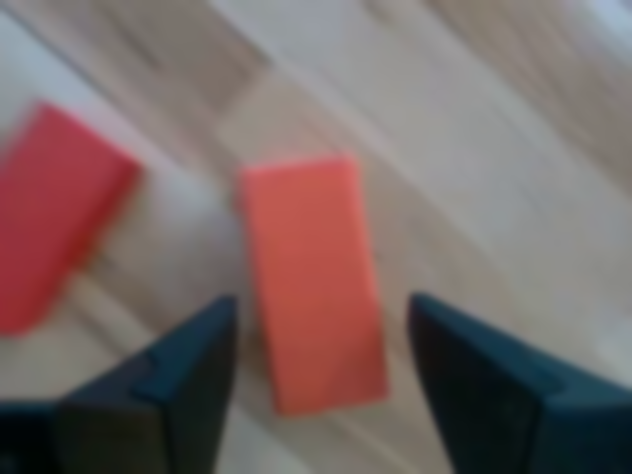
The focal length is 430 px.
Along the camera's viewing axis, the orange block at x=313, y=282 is 0.100 m out.
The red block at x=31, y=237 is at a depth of 0.111 m.
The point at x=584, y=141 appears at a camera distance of 0.144 m.
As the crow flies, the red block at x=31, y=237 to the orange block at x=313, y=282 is 0.079 m.
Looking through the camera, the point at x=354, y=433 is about 0.136 m away.
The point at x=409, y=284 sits 0.138 m from the camera.
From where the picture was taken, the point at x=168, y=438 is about 0.059 m away.
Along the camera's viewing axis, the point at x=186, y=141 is 0.130 m out.
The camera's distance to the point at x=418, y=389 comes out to 0.138 m.
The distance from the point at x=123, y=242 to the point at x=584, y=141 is 0.151 m.
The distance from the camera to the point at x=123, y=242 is 0.128 m.
